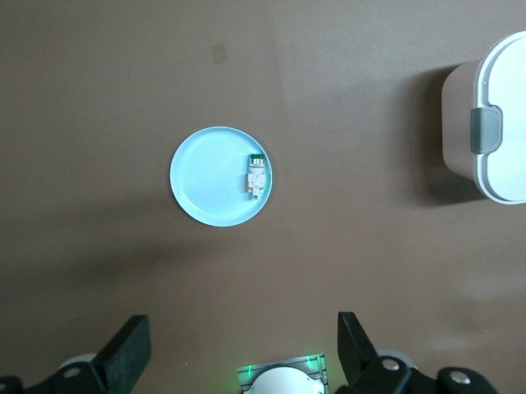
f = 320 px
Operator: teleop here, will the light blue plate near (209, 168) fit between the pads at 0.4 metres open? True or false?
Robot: true
